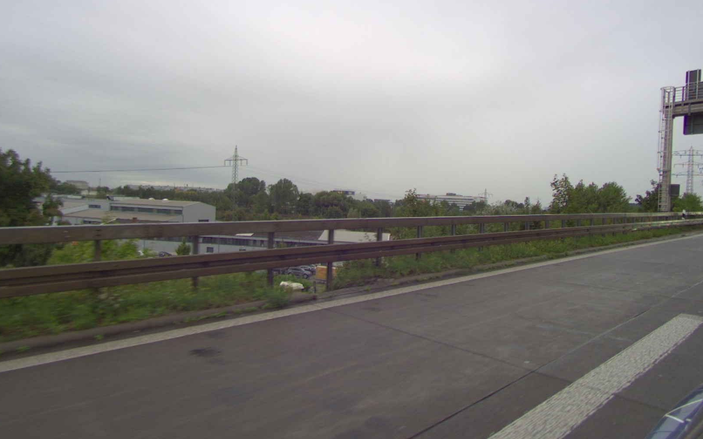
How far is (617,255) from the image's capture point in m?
13.0

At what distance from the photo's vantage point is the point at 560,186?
26.2 meters

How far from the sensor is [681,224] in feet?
87.3

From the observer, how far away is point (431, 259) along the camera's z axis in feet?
31.6

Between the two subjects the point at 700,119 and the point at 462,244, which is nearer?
the point at 462,244

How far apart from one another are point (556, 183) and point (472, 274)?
21257 mm

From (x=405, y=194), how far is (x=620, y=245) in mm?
11260

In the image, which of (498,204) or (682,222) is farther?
(498,204)

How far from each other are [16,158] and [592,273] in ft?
132

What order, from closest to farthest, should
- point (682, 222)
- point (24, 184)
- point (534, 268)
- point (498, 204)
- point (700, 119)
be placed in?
point (534, 268), point (682, 222), point (700, 119), point (24, 184), point (498, 204)

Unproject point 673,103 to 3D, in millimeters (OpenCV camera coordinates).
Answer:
(22889, -7928, 31609)

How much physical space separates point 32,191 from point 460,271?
3637 centimetres

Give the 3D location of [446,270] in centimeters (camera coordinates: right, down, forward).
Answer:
(198, 103, 923)

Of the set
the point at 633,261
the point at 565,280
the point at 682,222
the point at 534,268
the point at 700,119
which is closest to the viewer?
the point at 565,280

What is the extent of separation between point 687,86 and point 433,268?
104 ft

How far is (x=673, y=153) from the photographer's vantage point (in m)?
31.0

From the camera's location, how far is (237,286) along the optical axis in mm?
55574

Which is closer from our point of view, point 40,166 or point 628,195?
point 40,166

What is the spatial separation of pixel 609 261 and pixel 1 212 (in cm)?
3693

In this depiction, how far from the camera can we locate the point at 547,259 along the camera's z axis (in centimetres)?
1187

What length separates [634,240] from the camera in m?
17.4

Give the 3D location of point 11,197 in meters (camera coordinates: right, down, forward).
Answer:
(-27.03, -1.65, 33.17)

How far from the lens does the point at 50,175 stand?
3666cm
